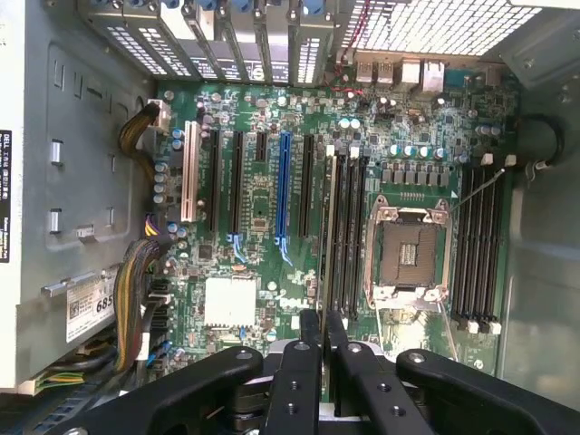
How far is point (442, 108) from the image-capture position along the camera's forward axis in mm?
314

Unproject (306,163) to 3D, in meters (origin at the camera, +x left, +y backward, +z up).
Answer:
(-0.015, -0.307, 0.050)

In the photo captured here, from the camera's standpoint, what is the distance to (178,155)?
1.017 ft

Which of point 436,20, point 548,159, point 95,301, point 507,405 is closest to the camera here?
point 507,405

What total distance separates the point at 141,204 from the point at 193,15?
16.3cm

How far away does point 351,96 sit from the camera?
0.991 feet

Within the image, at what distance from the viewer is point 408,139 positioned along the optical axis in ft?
1.035

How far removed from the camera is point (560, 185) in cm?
27.2

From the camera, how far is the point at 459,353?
1.066 ft

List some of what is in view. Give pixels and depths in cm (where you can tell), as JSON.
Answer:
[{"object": "ram", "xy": [323, 236]}, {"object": "square processor socket", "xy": [408, 255], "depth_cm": 32.0}, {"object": "blue connector strip", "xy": [283, 190], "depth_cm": 30.9}]

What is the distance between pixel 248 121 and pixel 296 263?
0.132 metres

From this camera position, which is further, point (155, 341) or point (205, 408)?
point (155, 341)

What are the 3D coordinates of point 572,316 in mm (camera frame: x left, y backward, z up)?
(-207, -258, -69)

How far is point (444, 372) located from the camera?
0.094 metres

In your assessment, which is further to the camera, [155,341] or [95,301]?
[155,341]

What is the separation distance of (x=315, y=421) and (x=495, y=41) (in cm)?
28.1

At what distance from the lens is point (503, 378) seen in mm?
321

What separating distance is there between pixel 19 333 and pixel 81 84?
14.4 cm
